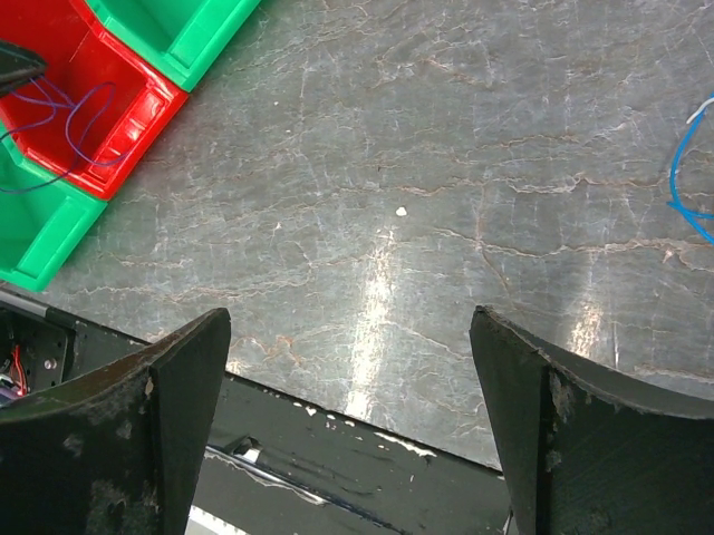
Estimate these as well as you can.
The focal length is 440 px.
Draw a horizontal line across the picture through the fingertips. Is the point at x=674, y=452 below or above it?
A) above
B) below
B) below
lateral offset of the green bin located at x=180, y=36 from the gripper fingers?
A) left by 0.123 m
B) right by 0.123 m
A) left by 0.123 m
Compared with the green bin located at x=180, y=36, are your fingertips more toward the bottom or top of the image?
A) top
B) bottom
B) bottom
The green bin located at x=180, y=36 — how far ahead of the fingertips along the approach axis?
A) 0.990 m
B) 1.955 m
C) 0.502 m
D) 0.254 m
D) 0.254 m
